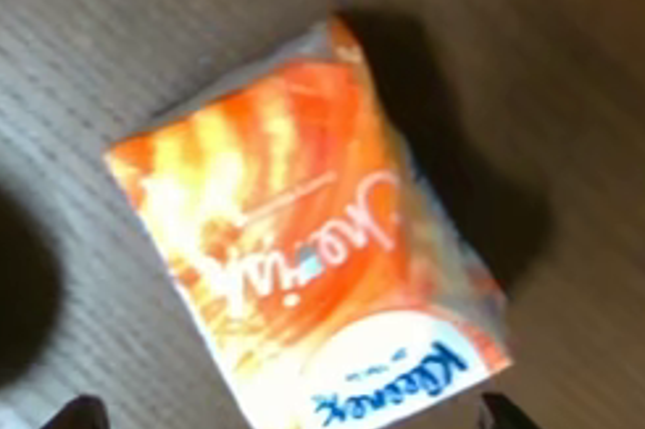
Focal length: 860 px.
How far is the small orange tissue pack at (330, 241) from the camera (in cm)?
16.3
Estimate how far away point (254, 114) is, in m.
0.15
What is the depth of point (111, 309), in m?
0.19
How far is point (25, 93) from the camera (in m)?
0.19
